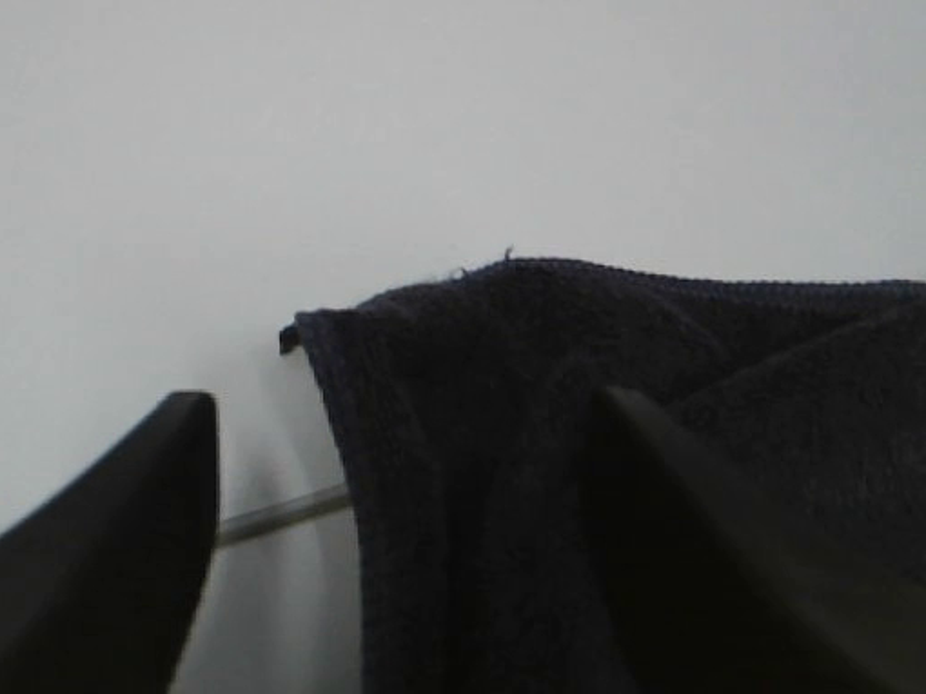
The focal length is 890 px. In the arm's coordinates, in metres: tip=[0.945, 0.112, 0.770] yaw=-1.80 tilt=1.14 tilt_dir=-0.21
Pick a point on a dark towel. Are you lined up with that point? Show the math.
Dark towel: at (841, 393)
Going straight down, the gripper lands at: (402, 585)
Offset right in the picture ≈ 0.087 m
Offset up in the picture ≈ 0.039 m
Picture right, in the arm's axes = (cos(yaw), sin(yaw)) = (cos(-1.80), sin(-1.80)) = (-0.227, -0.974)
Picture up, in the arm's axes = (-sin(yaw), cos(yaw)) = (0.974, -0.227)
Move = offset right · picture right + offset up · picture up = 0.087 · (-0.227, -0.974) + 0.039 · (0.974, -0.227) = (0.018, -0.094) m
Target = tip + move = (0.945, 0.112) + (0.018, -0.094) = (0.963, 0.018) m
Distance to move = √(0.018² + (-0.094)²) = 0.096 m
Lined up (within 0.02 m)? 0.096 ≥ 0.02, so no
